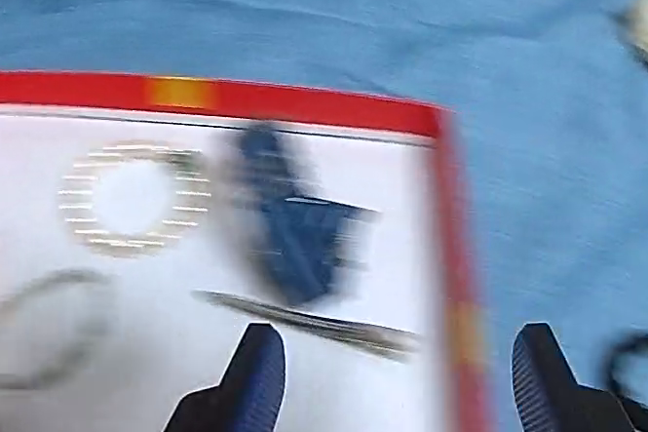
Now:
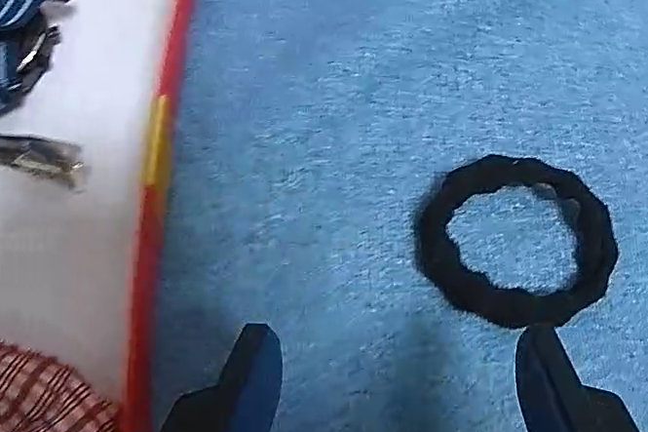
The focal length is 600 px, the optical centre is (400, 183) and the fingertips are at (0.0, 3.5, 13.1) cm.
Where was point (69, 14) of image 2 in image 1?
[371, 228]
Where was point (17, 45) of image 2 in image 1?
[324, 246]
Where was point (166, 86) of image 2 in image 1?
[462, 291]
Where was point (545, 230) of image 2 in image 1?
out of view
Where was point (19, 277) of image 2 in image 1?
[376, 426]
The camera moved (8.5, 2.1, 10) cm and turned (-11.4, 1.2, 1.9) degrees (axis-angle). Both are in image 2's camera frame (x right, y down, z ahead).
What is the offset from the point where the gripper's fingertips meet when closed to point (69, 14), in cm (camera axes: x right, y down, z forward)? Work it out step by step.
In image 1: (371, 228)
Lens distortion: too large to triangulate
Depth ≈ 17.8 cm
Right of the camera ≈ -11.4 cm
Down from the camera ≈ -5.8 cm
From the fingertips = (right, down, depth) − fingertips = (-11.4, -5.8, 17.8) − (0.0, 3.5, 13.1) = (-11.4, -9.3, 4.7) cm
Between the fingers? no
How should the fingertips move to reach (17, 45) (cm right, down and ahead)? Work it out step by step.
In image 1: (324, 246)
Lens distortion: too large to triangulate
Depth ≈ 15.2 cm
Right of the camera ≈ -11.7 cm
Down from the camera ≈ -4.2 cm
From the fingertips = (right, down, depth) − fingertips = (-11.7, -4.2, 15.2) − (0.0, 3.5, 13.1) = (-11.7, -7.7, 2.1) cm
Between the fingers? no
